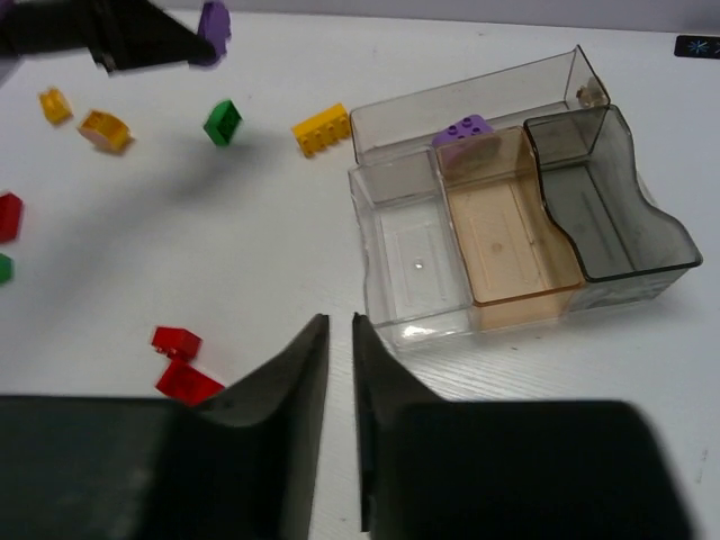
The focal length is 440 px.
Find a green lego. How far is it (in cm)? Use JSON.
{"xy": [221, 126], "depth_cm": 53.7}
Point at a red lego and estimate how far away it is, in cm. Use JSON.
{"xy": [11, 203], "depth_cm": 57.5}
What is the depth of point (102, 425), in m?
0.032
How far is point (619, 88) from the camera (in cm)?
45.8
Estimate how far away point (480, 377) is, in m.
0.359
